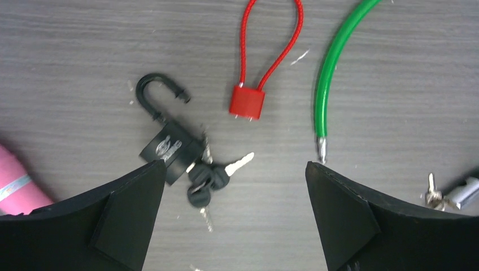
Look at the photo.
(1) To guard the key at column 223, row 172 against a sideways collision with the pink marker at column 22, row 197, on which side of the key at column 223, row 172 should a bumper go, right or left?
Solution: left
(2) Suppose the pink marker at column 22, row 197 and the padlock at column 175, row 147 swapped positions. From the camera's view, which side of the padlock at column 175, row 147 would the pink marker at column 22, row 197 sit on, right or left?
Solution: right
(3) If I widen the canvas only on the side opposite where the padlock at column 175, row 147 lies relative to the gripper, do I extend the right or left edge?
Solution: right
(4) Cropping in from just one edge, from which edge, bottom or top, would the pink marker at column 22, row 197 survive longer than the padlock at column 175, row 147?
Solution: top
